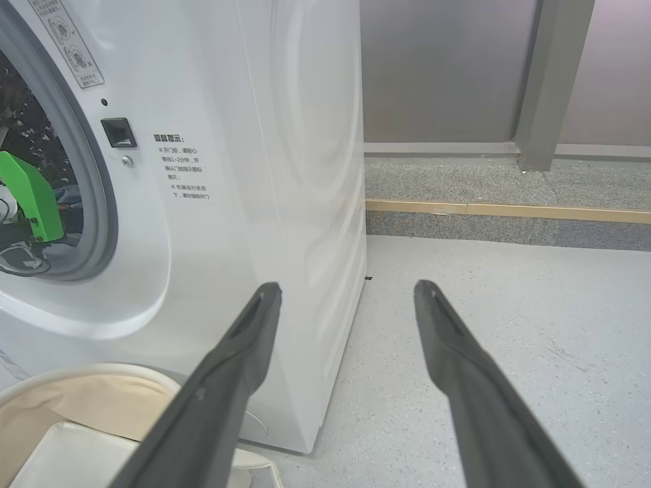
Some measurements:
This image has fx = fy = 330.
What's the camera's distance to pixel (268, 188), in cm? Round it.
29 cm from the camera.
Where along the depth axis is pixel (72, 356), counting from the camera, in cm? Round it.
Roughly 48 cm from the viewpoint.
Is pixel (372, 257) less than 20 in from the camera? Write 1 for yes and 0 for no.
0
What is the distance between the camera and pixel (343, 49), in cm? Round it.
The camera is 46 cm from pixel (343, 49).
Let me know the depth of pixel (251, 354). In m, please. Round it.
About 0.08 m.
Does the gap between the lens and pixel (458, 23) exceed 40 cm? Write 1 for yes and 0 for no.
1
